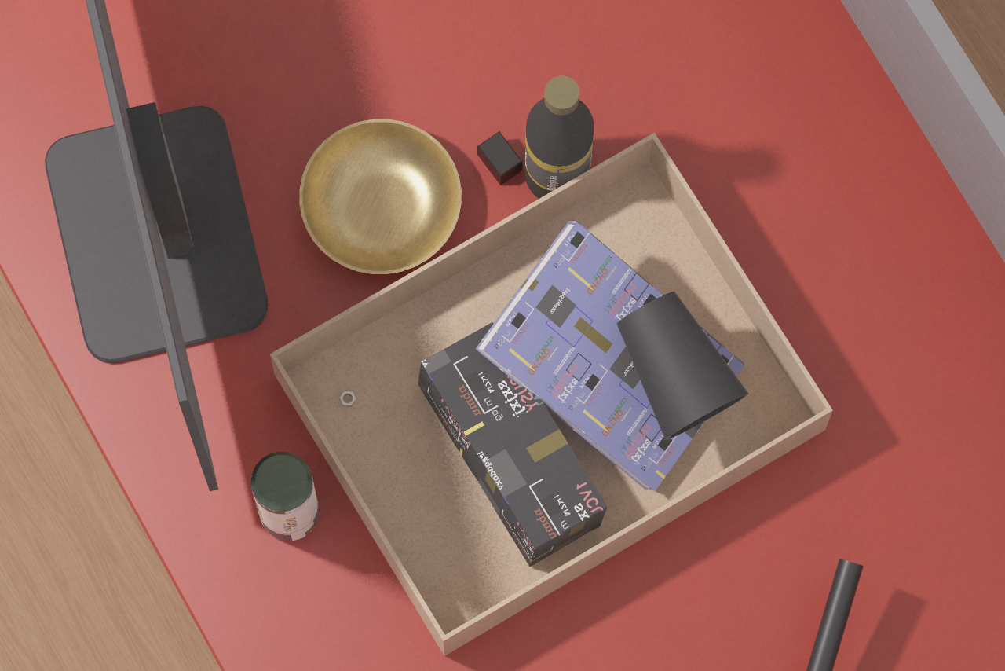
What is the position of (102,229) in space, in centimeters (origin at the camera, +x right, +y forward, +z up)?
(-36.5, 330.3, 9.7)

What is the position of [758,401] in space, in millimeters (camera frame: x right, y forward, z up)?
(231, 3271, -59)

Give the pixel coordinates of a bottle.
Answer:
(557, 137)

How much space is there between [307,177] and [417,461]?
0.28 meters

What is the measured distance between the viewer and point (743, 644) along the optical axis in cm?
321.7

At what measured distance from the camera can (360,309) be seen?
3.23 meters

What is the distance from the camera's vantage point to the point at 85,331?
3.28 metres

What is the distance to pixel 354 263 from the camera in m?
3.28

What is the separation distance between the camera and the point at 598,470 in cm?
325.4

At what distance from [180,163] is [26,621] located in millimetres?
791

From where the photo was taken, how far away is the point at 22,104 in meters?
3.34

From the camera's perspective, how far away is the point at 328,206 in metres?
3.31

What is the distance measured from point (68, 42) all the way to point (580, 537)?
0.67 metres

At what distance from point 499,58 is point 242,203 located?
0.28 m

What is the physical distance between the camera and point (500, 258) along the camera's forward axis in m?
3.30

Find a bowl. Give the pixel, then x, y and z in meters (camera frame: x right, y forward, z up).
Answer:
(380, 196), at (-0.112, 3.318, 0.127)
